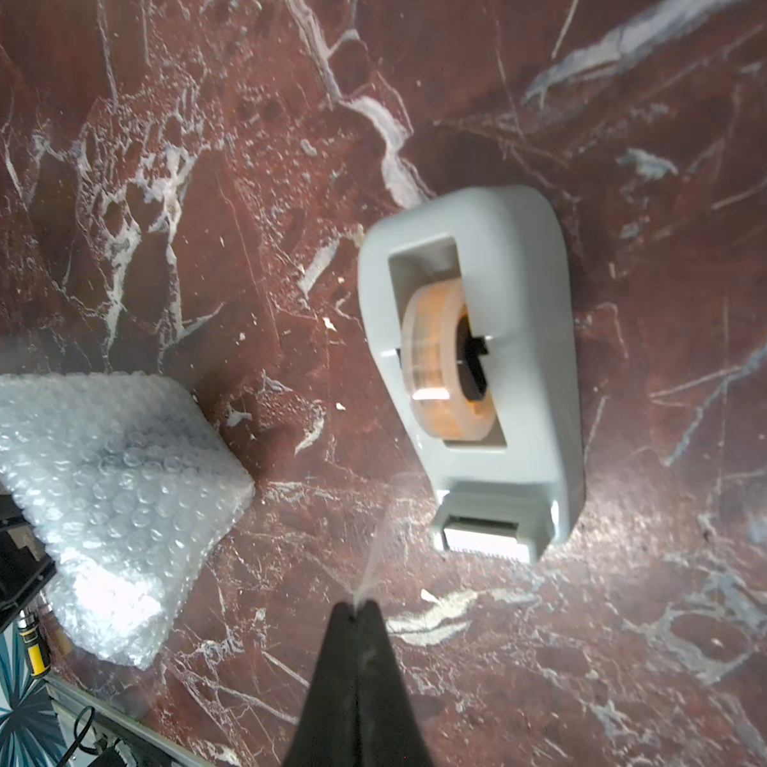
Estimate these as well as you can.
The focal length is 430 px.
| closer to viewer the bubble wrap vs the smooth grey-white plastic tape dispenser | smooth grey-white plastic tape dispenser |
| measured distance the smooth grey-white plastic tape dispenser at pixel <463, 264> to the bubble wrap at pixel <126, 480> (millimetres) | 183 |
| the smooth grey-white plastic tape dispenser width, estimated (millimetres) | 66 |
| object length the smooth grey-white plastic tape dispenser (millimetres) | 113 |
